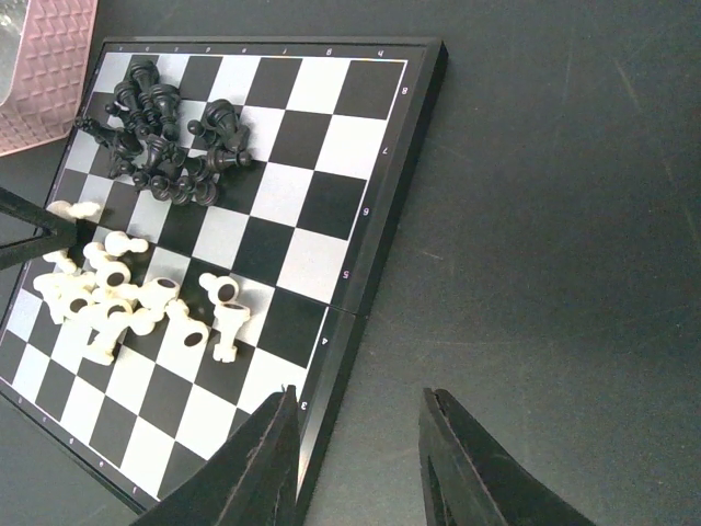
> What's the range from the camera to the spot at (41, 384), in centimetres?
28.5
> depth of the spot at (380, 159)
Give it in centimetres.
20.9
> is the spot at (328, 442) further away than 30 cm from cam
no
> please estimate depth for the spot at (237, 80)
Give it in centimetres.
26.1
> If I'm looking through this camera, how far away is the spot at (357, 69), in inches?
8.8
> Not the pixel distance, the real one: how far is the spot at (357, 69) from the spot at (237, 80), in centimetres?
8.2
